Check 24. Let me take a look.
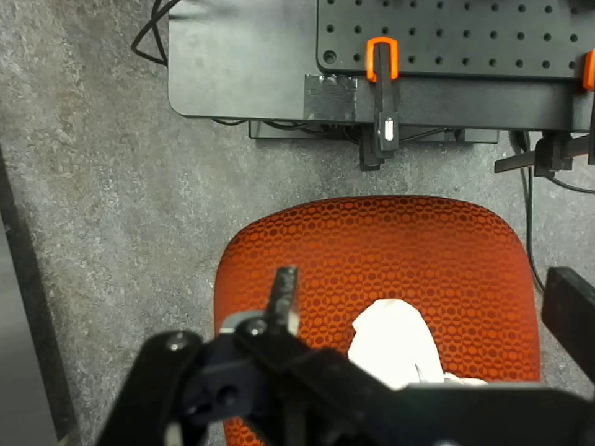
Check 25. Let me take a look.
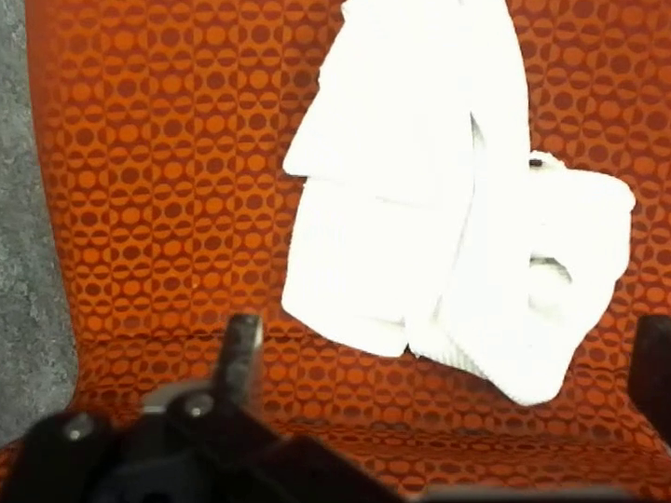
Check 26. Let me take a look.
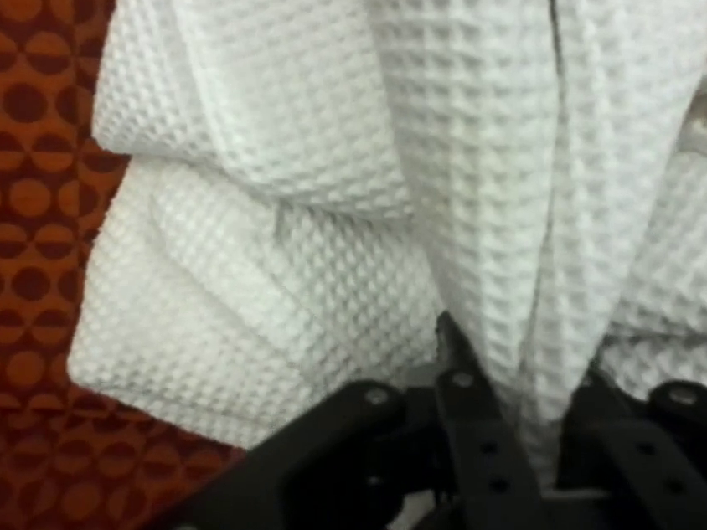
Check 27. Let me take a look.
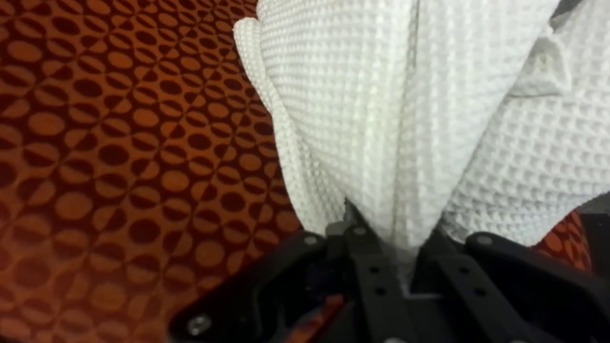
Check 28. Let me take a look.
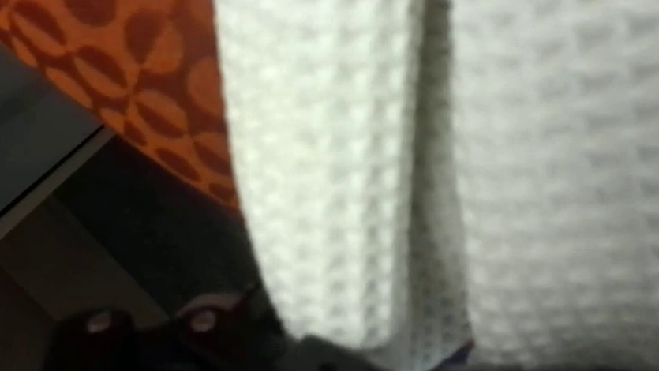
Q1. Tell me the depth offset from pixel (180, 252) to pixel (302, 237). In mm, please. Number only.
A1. -1437

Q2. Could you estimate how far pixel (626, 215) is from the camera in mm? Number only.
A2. 85

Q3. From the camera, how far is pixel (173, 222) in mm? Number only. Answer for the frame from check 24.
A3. 1280

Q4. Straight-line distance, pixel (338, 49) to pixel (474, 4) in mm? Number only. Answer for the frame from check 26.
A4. 39

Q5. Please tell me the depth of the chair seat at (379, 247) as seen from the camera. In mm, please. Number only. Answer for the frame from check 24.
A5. 734

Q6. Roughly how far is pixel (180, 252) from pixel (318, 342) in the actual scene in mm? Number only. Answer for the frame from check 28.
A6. 1501

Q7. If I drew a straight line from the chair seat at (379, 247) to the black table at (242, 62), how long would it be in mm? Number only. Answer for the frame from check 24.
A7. 380

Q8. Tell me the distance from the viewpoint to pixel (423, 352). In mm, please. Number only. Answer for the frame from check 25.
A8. 497

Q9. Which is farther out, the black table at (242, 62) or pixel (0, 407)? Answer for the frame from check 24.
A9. pixel (0, 407)

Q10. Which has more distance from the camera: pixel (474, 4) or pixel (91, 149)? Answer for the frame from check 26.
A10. pixel (91, 149)

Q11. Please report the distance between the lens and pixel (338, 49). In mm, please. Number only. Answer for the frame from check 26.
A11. 137

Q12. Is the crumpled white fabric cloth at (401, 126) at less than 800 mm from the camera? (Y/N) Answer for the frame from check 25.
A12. Y

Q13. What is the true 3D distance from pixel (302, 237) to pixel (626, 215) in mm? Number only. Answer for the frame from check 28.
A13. 51

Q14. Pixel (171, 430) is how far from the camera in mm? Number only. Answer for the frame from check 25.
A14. 110

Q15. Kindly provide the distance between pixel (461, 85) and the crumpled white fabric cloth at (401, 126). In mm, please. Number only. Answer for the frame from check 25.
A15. 44

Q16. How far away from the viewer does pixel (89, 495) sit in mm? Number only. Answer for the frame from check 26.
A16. 208

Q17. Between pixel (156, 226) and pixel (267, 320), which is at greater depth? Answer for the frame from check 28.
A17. pixel (156, 226)

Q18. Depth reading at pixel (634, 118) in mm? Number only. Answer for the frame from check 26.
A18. 110

